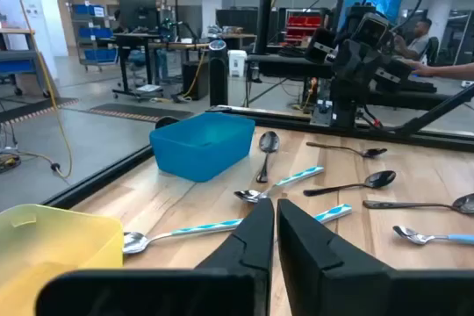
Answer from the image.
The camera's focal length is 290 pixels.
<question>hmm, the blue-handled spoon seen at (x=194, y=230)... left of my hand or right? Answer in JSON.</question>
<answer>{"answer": "left"}</answer>
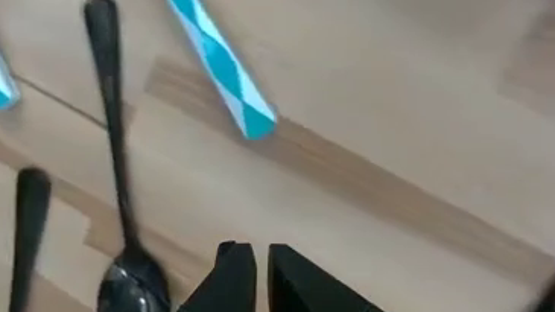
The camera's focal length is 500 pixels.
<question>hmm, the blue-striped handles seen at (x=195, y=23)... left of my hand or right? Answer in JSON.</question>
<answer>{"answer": "left"}</answer>
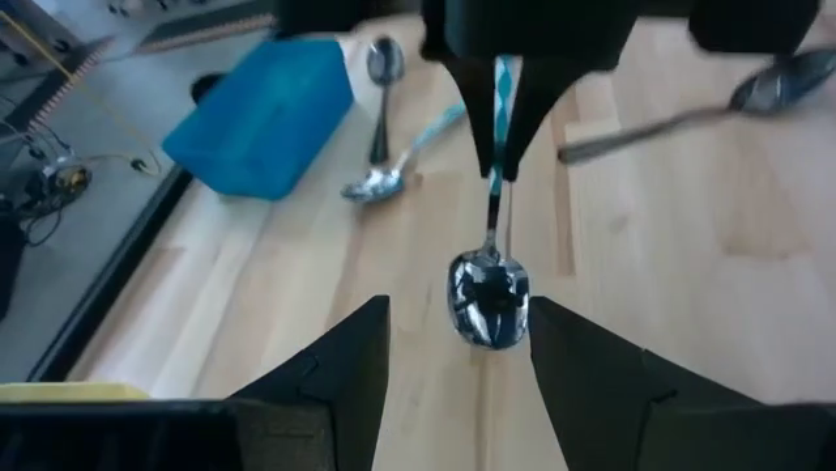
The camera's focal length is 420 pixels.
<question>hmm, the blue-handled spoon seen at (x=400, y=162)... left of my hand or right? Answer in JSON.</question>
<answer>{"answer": "left"}</answer>
